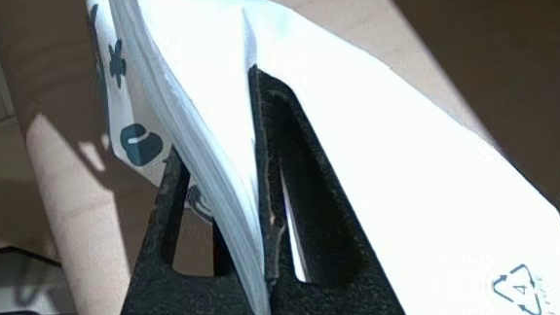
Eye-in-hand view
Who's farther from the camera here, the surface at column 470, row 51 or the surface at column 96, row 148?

The surface at column 470, row 51.

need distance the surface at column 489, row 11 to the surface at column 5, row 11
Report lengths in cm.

~26.4 centimeters.

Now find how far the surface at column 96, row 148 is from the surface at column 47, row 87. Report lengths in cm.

~4.7 centimeters.

